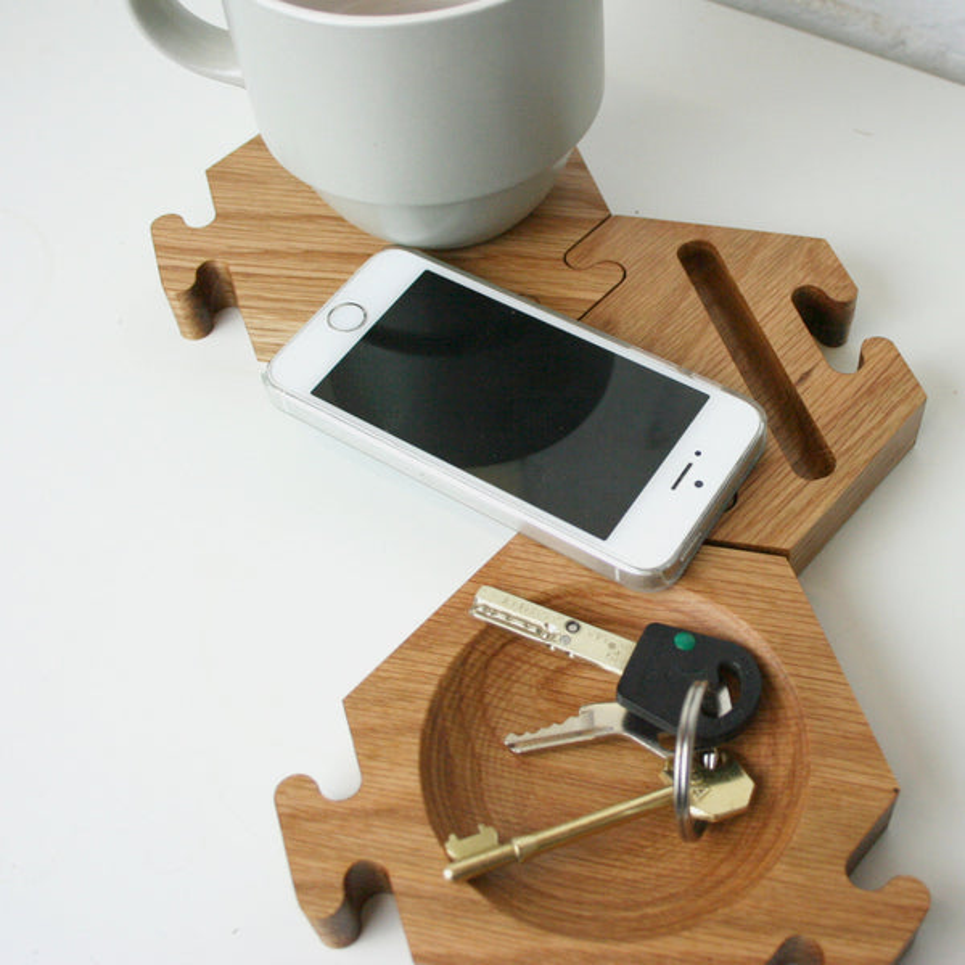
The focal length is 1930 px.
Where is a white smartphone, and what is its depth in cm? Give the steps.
Location: (525, 412)
Edge pixels: (307, 325), (727, 499)
Size in the image = √((727 − 307)² + (499 − 325)²) = 455 px
True size ≈ 11.3 cm
Depth = focal length × true size ÷ size in the image = 1930 × 11.3 ÷ 455 = 47.9 cm
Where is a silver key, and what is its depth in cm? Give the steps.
Location: (566, 639)
Edge pixels: (476, 594), (721, 716)
Size in the image = √((721 − 476)² + (716 − 594)²) = 274 px
True size ≈ 6.4 cm
Depth = focal length × true size ÷ size in the image = 1930 × 6.4 ÷ 274 = 45.1 cm
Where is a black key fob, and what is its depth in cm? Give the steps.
Location: (679, 671)
Edge pixels: (624, 668), (759, 697)
Size in the image = √((759 − 624)² + (697 − 668)²) = 138 px
True size ≈ 3.2 cm
Depth = focal length × true size ÷ size in the image = 1930 × 3.2 ÷ 138 = 44.8 cm
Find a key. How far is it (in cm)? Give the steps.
Location: (703, 806)
Edge pixels: (446, 867), (751, 780)
Size in the image = √((751 − 446)² + (867 − 780)²) = 317 px
True size ≈ 7.0 cm
Depth = focal length × true size ÷ size in the image = 1930 × 7.0 ÷ 317 = 42.6 cm
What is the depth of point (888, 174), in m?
0.550
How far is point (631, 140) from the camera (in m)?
0.569
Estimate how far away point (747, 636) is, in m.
0.449
